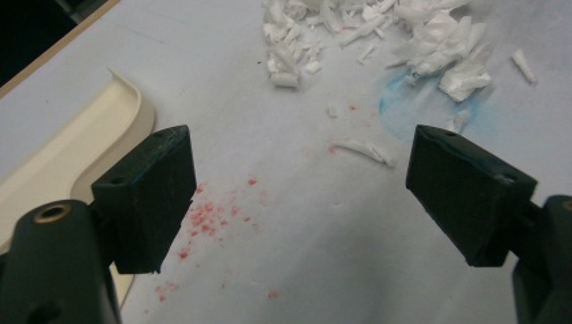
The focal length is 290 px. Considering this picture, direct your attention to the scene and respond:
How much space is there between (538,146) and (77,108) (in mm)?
324

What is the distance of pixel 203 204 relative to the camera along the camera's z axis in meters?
0.160

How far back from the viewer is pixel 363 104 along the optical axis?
162mm

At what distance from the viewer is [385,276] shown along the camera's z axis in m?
0.116

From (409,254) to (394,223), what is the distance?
0.045 ft

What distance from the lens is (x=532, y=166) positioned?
12.0 centimetres

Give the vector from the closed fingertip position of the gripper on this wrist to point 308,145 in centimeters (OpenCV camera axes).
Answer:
(0.7, -0.5, 5.2)

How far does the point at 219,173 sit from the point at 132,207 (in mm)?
99

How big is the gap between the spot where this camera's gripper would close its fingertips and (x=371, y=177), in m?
0.049

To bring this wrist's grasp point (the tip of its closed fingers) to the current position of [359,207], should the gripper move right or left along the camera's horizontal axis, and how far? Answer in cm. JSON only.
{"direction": "right", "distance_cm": 2.9}

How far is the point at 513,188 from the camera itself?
6.8 centimetres

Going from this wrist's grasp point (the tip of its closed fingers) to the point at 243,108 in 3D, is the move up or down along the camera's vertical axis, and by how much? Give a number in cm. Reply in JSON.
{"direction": "up", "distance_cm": 3.0}

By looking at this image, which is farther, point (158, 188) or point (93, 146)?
point (93, 146)

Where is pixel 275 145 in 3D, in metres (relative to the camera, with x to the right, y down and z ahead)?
(-0.006, -0.010, 0.166)

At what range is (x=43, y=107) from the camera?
10.98 inches

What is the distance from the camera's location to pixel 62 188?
204 mm

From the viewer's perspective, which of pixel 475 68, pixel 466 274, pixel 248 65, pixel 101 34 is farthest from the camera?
pixel 101 34

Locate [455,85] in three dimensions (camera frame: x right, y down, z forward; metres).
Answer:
(0.085, -0.038, 0.146)

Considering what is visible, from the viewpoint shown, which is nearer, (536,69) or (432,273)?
(432,273)

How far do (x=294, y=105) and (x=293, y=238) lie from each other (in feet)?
0.265

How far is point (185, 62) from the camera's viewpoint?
0.241 m

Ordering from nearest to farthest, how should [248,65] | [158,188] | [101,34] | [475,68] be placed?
1. [158,188]
2. [475,68]
3. [248,65]
4. [101,34]

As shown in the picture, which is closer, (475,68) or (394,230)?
(394,230)

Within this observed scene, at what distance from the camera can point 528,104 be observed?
0.134m

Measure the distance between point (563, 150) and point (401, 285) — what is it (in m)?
0.087

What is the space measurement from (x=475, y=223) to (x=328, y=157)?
8.2 cm

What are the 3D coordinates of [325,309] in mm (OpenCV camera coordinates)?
(16, 59, 116)
